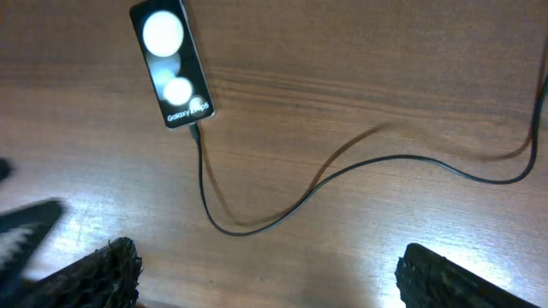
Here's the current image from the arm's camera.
[request] After going 20 cm forward, am I still short of the phone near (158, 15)? True or false?
[reply] true
[request] Gripper-to-phone alignment offset, please.
[reply] Move the gripper 14.5 cm to the left and 8.5 cm up.
